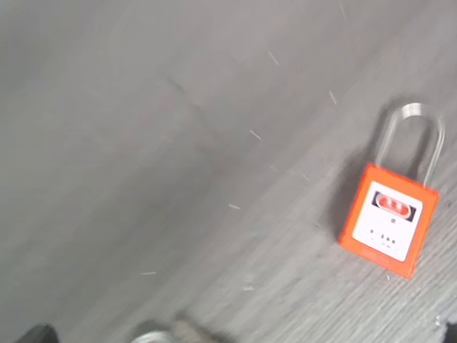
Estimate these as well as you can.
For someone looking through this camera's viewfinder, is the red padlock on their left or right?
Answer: Right
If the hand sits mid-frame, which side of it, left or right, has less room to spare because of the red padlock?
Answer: Right
